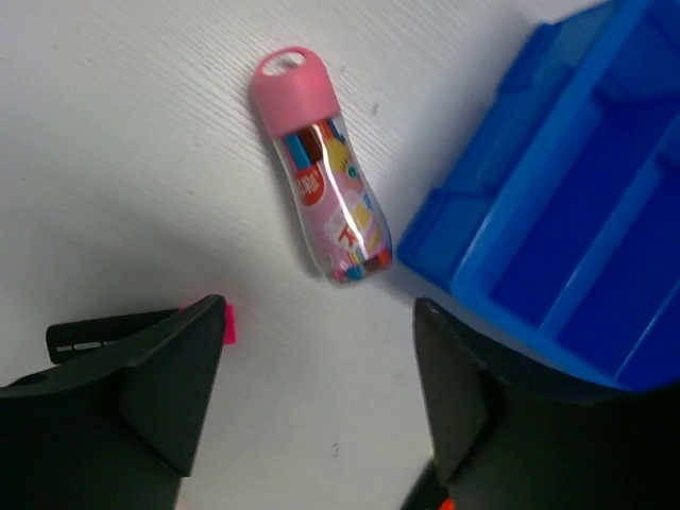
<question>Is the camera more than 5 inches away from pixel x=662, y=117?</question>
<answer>yes</answer>
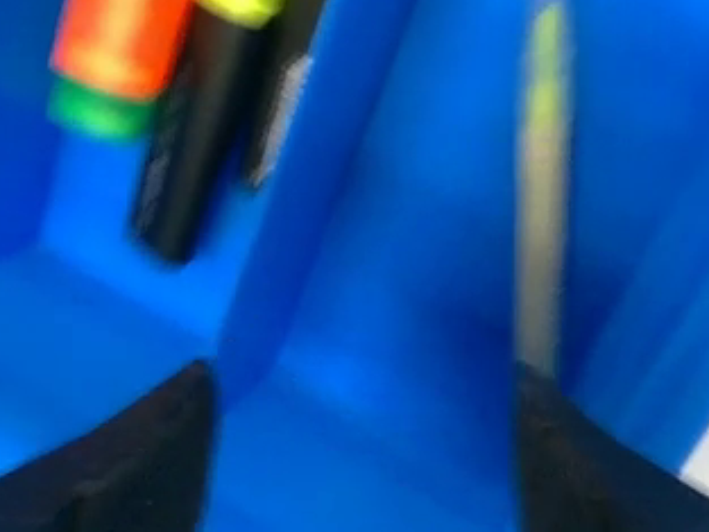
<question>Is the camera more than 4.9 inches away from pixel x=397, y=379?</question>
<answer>yes</answer>
